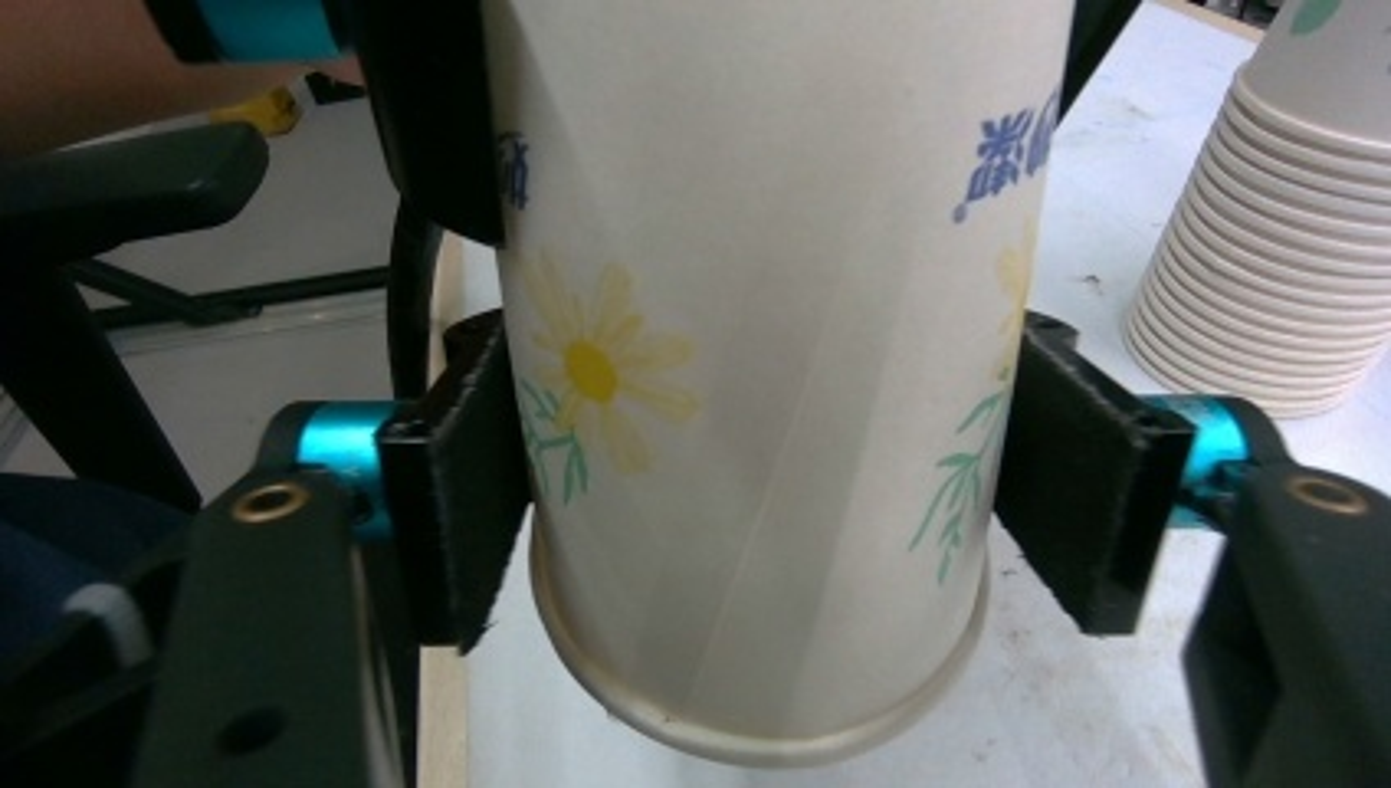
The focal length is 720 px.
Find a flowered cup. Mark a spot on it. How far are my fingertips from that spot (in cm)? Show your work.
Where the fingertips would meet: at (751, 434), depth ≈ 11.2 cm
Flowered cup: at (769, 155), depth ≈ 5.9 cm
Forward = object depth - fingertip depth = 5.9 - 11.2 = -5.3 cm
Right of the fingertips ≈ -0.3 cm
Down from the fingertips ≈ -2.6 cm
Straight-line distance = √(forward² + right² + down²) = √((-5.3)² + (-0.3)² + (-2.6)²) = 5.9 cm
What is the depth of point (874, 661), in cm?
8.6
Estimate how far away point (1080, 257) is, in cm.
30.6
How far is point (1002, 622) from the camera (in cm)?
19.1
